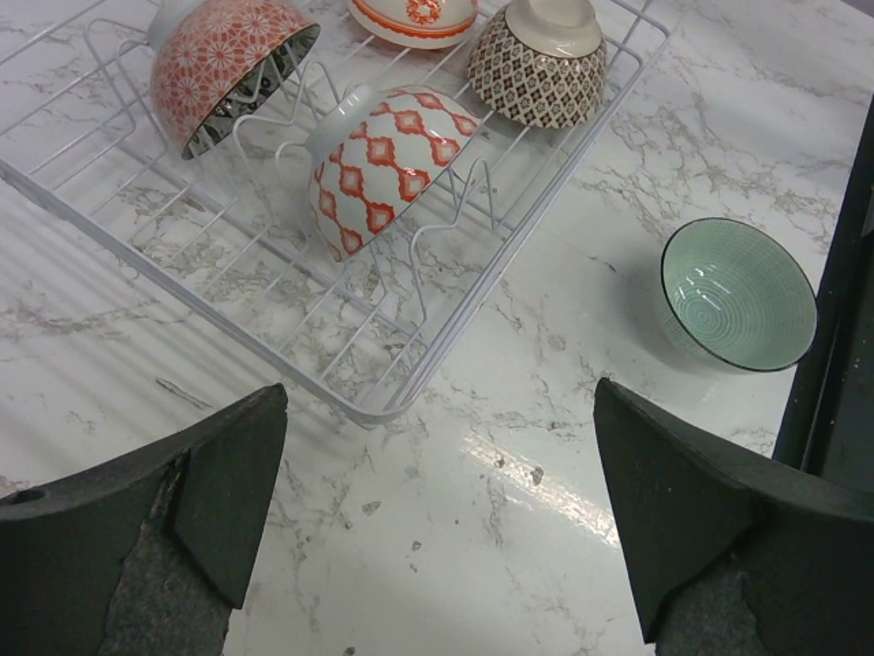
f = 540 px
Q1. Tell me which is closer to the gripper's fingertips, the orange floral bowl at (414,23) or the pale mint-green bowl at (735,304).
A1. pale mint-green bowl

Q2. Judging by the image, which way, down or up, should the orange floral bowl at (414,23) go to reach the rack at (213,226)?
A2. down

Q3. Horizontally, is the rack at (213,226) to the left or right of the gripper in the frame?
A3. left

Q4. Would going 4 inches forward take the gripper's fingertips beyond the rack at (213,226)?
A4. Nope

